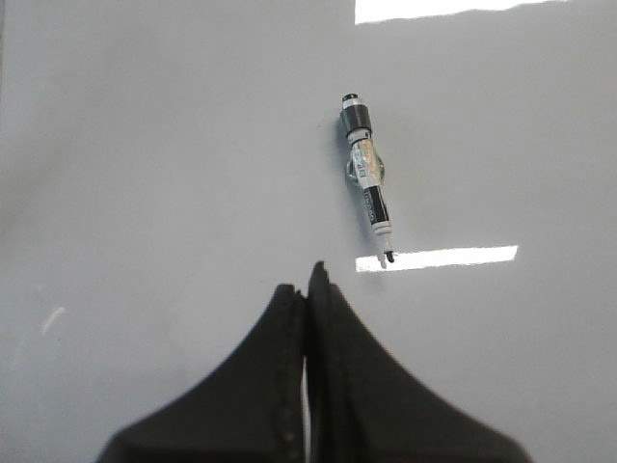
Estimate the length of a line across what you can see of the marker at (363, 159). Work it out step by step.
Physical size: about 11.2 cm
Edge pixels: (355, 94), (374, 233)
Size in the image = sqrt((374 - 355)^2 + (233 - 94)^2) = 140 px
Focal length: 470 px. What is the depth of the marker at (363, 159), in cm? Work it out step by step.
Distance = focal length * physical size / size in the image = 470 * 11.2 / 140 = 37.6 cm
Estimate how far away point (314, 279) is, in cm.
12.7
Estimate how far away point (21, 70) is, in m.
0.429
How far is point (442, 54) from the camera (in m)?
0.405
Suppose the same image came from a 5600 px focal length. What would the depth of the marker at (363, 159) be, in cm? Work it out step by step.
Distance = focal length * physical size / size in the image = 5600 * 11.2 / 140 = 448.0 cm
